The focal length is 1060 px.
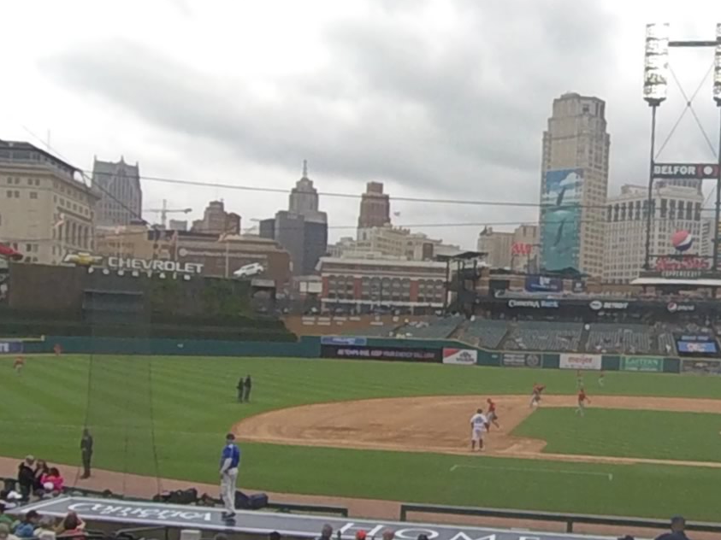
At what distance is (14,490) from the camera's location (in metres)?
22.3

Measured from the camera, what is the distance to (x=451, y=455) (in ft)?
104

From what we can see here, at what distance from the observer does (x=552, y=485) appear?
87.7ft

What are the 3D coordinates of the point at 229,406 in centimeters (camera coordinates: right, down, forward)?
(-514, 567, 4377)

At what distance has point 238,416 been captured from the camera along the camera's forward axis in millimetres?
40439

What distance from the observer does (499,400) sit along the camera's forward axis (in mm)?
51708

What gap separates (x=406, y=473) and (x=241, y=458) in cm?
459

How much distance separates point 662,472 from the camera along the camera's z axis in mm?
29240

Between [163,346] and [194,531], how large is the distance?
5683 centimetres

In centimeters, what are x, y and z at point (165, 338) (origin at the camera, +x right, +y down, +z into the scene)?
(-1306, 498, 7488)

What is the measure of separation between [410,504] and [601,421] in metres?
21.5

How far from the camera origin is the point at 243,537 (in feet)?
56.7

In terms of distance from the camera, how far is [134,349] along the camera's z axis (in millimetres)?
66132

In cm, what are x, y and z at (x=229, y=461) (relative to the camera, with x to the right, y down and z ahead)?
(-250, 385, 2118)

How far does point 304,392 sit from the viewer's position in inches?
2026
